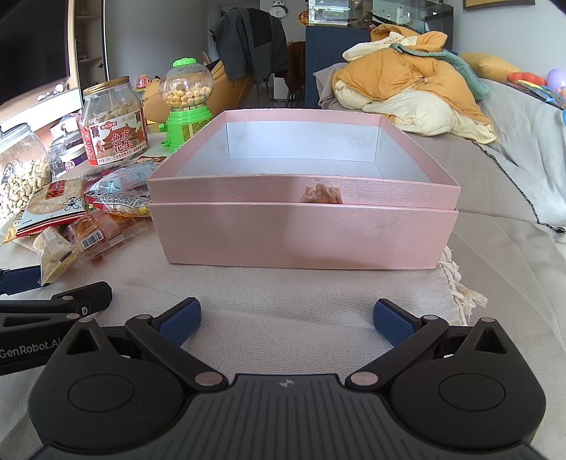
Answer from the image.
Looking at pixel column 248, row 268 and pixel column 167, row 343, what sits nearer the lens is pixel column 167, row 343.
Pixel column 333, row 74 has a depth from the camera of 45 in.
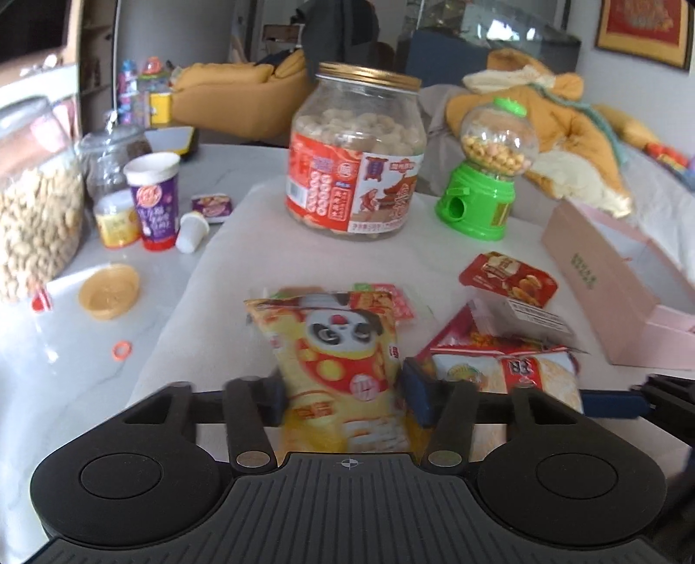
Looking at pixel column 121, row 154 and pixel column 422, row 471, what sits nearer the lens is pixel column 422, row 471.
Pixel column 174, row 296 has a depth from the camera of 14 in.
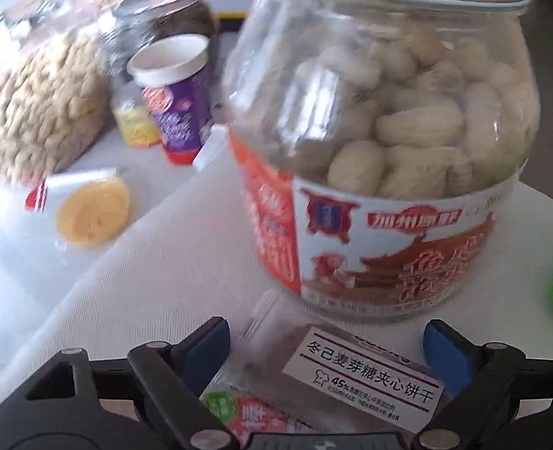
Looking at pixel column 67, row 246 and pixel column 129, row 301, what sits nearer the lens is pixel column 129, row 301.
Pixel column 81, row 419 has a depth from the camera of 2 in.
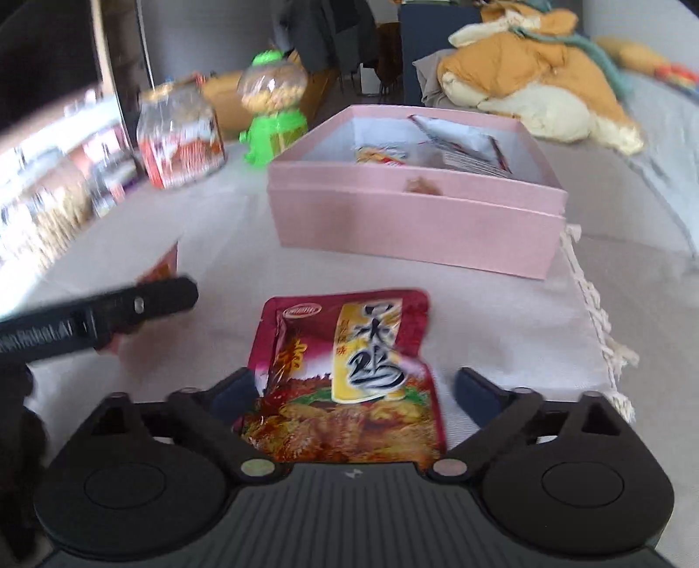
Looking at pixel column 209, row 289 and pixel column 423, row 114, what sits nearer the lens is pixel column 209, row 289.
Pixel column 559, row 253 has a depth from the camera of 8 in.
